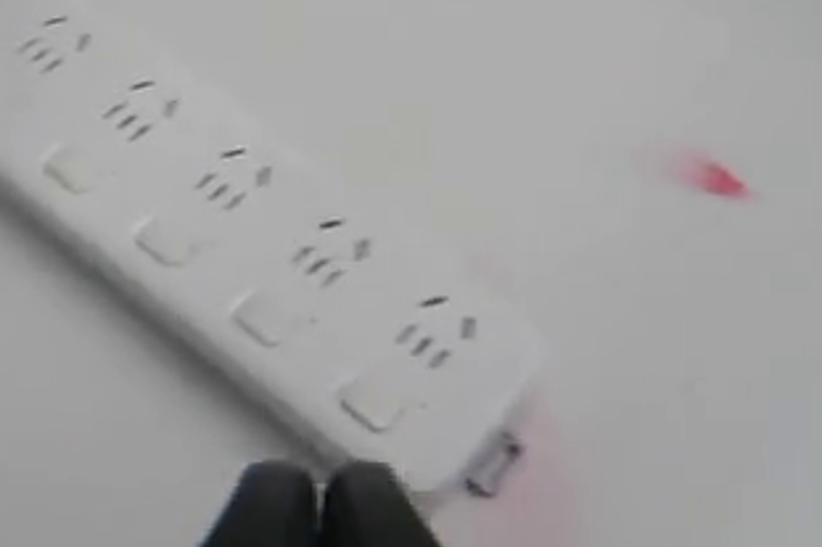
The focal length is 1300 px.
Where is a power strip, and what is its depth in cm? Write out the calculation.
Pixel: (336, 313)
Opposite edges: (151, 310), (284, 149)
Apparent size = √((284 − 151)² + (310 − 149)²) = 209 px
Actual size ≈ 6.8 cm
Distance from the camera = focal length × actual size / apparent size = 1300 × 6.8 / 209 = 42.3 cm
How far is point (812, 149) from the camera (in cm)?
45.8
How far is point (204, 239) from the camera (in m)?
0.413
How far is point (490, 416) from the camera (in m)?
0.381
